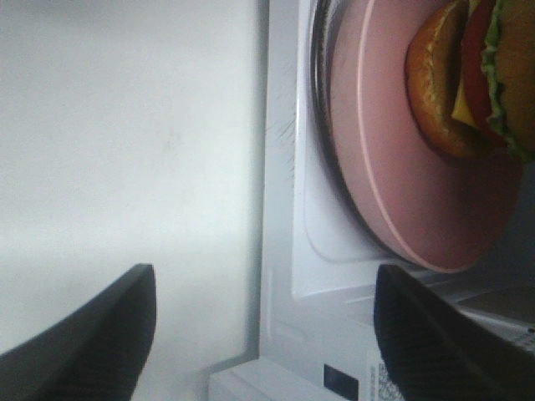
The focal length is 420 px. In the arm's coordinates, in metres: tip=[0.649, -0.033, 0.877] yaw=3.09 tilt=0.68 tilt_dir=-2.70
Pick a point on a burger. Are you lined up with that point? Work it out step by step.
Burger: at (471, 62)
Going straight down, the gripper lands at: (124, 231)
Offset right in the picture ≈ 0.169 m
Offset up in the picture ≈ 0.096 m
Picture right, in the arm's axes = (cos(yaw), sin(yaw)) = (cos(3.09), sin(3.09)) = (-0.999, 0.052)
Picture up, in the arm's axes = (-sin(yaw), cos(yaw)) = (-0.052, -0.999)
Move = offset right × picture right + offset up × picture up = 0.169 × (-0.999, 0.052) + 0.096 × (-0.052, -0.999) = (-0.174, -0.087) m
Target = tip + move = (0.649, -0.033) + (-0.174, -0.087) = (0.475, -0.120) m
Length of the move = √((-0.174)² + (-0.087)²) = 0.195 m
Lined up (within 0.02 m)? 0.195 ≥ 0.02, so no
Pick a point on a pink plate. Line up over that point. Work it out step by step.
Pink plate: at (437, 209)
Going straight down, the gripper lands at: (124, 231)
Offset right in the picture ≈ 0.200 m
Offset up in the picture ≈ 0.005 m
Picture right, in the arm's axes = (cos(yaw), sin(yaw)) = (cos(3.09), sin(3.09)) = (-0.999, 0.052)
Picture up, in the arm's axes = (-sin(yaw), cos(yaw)) = (-0.052, -0.999)
Move = offset right × picture right + offset up × picture up = 0.200 × (-0.999, 0.052) + 0.005 × (-0.052, -0.999) = (-0.200, 0.005) m
Target = tip + move = (0.649, -0.033) + (-0.200, 0.005) = (0.449, -0.028) m
Length of the move = √((-0.200)² + 0.005²) = 0.200 m
Lined up already (within 0.02 m)? 0.200 ≥ 0.02, so no
